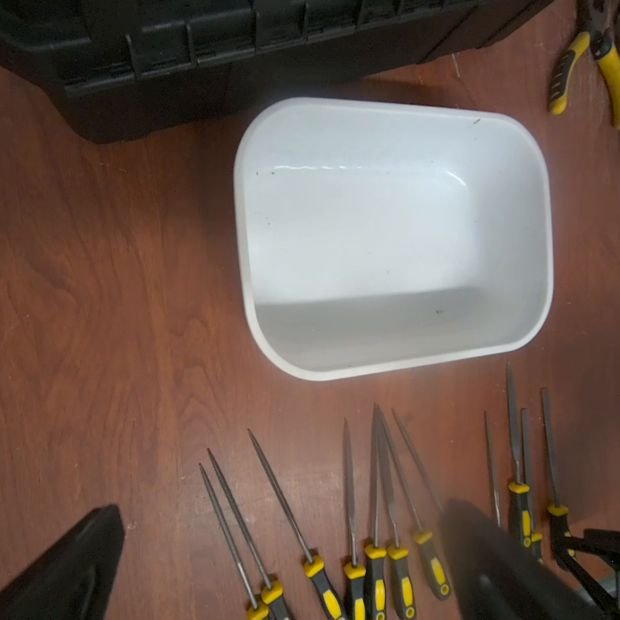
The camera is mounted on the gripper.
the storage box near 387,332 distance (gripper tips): 8.7 in
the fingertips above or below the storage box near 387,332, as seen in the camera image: below
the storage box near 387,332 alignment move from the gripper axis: right 3.4 in; down 2.2 in
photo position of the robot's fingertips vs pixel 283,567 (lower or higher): higher
